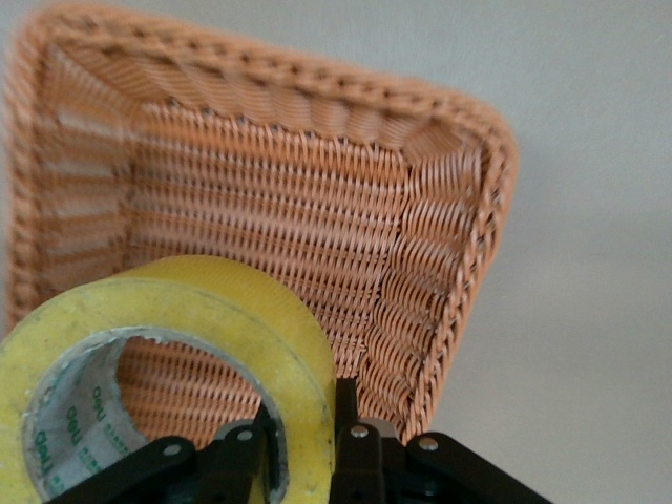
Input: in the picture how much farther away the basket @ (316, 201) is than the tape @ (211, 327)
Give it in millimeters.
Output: It's 135 millimetres farther away.
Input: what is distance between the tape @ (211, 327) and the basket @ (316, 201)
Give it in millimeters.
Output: About 148 millimetres, straight-line.
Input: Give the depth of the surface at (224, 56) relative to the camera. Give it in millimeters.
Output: Looks like 189 millimetres.
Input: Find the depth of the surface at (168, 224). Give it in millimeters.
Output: That's 258 millimetres.
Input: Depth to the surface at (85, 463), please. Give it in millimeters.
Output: Roughly 146 millimetres.
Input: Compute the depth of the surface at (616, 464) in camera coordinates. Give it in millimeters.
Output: Its depth is about 331 millimetres.
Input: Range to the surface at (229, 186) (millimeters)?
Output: About 253 millimetres from the camera.
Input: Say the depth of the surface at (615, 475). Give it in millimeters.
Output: Its depth is about 334 millimetres.
